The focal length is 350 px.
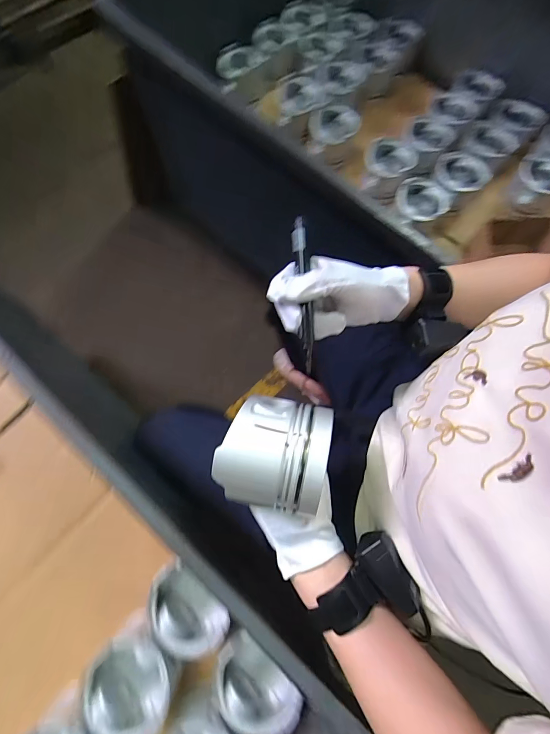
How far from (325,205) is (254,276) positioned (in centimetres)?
67.2

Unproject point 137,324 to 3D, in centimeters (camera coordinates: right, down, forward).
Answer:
(-54.1, -16.9, 136.6)

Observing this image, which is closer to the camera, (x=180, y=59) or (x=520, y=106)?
(x=180, y=59)

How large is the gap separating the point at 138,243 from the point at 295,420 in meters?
1.04

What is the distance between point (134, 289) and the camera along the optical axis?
4.177 feet

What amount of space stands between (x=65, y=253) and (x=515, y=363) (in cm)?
129.0

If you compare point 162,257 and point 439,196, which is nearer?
point 439,196

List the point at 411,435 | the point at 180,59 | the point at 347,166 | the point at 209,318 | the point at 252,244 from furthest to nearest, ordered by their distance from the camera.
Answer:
the point at 209,318 > the point at 252,244 > the point at 347,166 > the point at 180,59 > the point at 411,435

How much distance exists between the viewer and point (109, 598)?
50.9cm

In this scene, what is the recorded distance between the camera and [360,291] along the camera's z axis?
1.016 feet

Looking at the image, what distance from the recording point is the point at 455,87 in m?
0.86

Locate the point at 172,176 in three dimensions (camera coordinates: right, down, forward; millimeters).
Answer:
(-263, -488, 892)

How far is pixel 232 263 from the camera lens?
1183mm

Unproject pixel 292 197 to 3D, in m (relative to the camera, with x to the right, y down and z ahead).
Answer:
(0.045, -0.434, 0.894)

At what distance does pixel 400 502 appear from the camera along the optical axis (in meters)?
0.29

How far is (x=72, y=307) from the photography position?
1264 millimetres

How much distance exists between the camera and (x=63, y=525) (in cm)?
53.6

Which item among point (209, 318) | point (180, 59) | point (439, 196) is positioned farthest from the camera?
point (209, 318)

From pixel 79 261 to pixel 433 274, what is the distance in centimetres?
118.1

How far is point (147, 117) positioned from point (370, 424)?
787mm

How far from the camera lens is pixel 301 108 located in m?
0.83

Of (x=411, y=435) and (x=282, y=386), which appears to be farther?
(x=282, y=386)

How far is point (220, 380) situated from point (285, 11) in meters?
1.18
